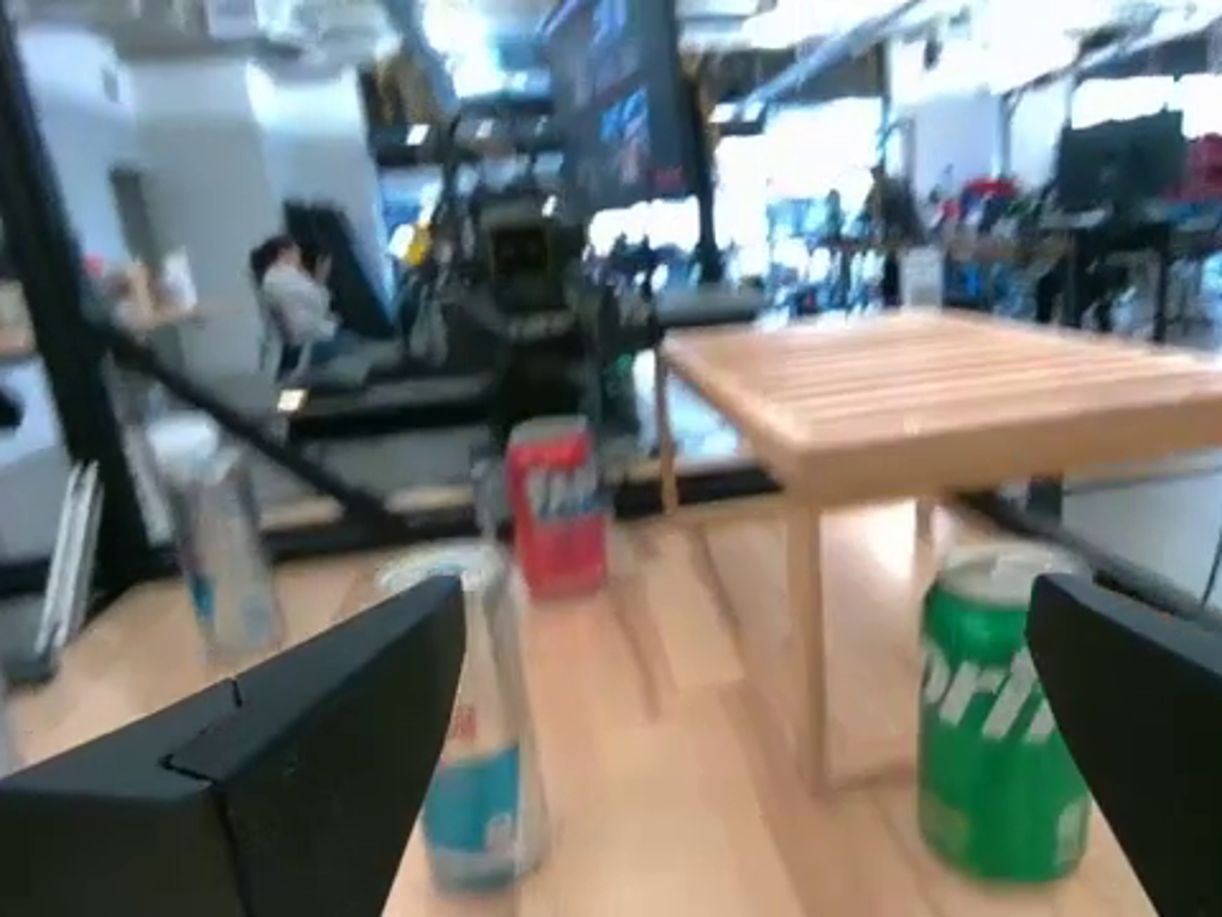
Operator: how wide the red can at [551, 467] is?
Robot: 6.4 centimetres
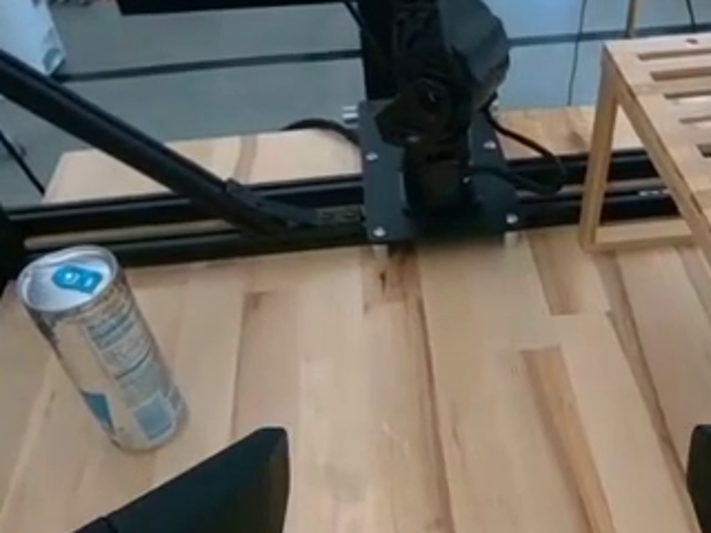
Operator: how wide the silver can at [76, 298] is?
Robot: 4.9 centimetres
